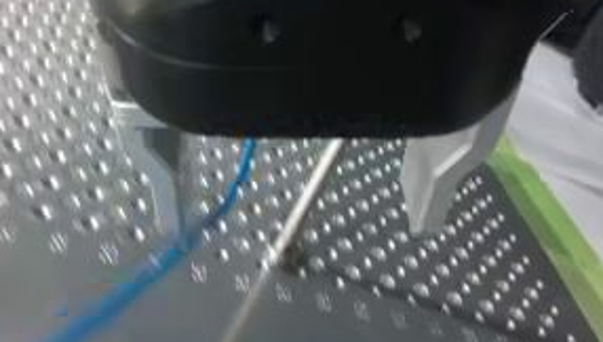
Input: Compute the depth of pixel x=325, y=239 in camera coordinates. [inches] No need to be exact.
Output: 13 inches or so.
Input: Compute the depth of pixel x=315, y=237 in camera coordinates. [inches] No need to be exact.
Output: Around 13 inches.
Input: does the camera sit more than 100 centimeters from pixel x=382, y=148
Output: No
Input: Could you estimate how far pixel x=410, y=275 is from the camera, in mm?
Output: Roughly 340 millimeters.
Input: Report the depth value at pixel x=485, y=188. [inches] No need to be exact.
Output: Roughly 18 inches.
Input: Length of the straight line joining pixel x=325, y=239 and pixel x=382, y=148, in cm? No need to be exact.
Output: ~13 centimeters
